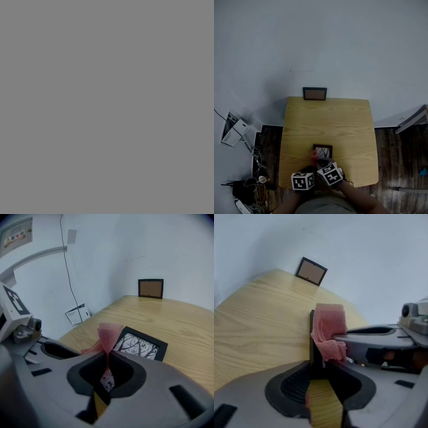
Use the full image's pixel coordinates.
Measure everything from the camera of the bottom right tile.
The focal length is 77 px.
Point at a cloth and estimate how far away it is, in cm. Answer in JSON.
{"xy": [329, 328], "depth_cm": 11.3}
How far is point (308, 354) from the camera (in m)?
0.121
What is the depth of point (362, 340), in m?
0.079
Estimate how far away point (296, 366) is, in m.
0.080
